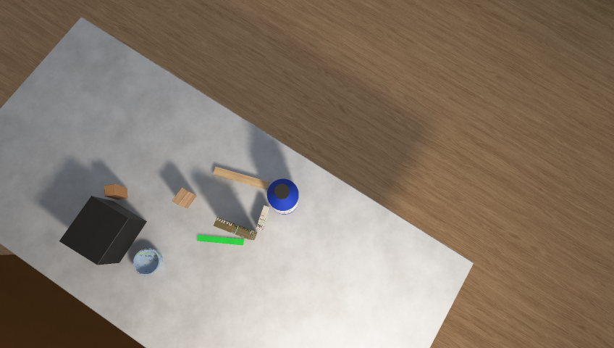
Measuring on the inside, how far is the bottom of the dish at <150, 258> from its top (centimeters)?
2 cm.
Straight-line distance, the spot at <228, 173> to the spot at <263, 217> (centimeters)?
14 cm.
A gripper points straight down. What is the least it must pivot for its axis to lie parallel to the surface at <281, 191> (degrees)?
90 deg.
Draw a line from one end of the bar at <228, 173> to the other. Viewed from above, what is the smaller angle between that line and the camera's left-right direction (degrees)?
16 deg.
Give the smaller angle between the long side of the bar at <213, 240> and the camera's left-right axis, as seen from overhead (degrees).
5 deg.
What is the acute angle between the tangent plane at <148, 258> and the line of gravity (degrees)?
90 deg.
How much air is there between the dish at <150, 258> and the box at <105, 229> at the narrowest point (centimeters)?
3 cm.
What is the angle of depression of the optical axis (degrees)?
78 deg.
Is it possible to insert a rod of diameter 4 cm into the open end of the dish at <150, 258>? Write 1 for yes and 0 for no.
1
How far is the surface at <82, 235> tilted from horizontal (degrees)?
0 deg.
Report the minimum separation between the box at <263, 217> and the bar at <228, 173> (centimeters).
4 cm.
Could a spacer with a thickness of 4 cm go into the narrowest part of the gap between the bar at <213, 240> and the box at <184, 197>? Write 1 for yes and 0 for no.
1
